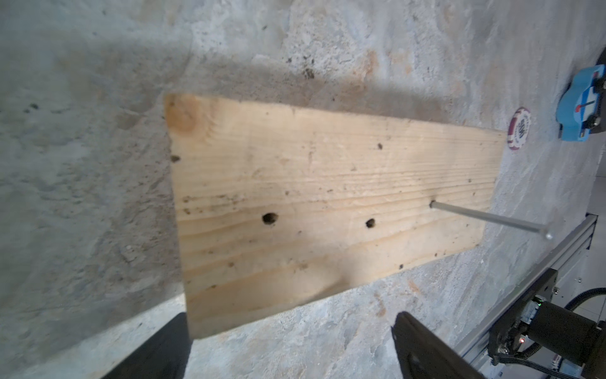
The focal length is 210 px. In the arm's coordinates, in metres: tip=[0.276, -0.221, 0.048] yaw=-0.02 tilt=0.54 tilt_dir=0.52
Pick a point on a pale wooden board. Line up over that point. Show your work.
Pale wooden board: at (300, 163)
Where the gripper would land: (266, 276)
Gap right in the picture: about 0.001 m
Gap up in the picture: about 0.065 m
Picture right, in the arm's axes = (cos(yaw), sin(yaw)) = (cos(-0.02), sin(-0.02)) = (1.000, -0.020)
Picture up, in the arm's axes = (-sin(yaw), cos(yaw)) = (0.020, 1.000)
Move = gap right * picture right + gap up * picture up = 0.001 * (1.000, -0.020) + 0.065 * (0.020, 1.000) = (0.002, 0.065) m
Goal = tip + move = (0.276, -0.221) + (0.002, 0.065) = (0.278, -0.156) m
Length of the move = sqrt(0.002^2 + 0.065^2) = 0.065 m
Lined up before moving (within 0.02 m)? 0.065 >= 0.02, so no
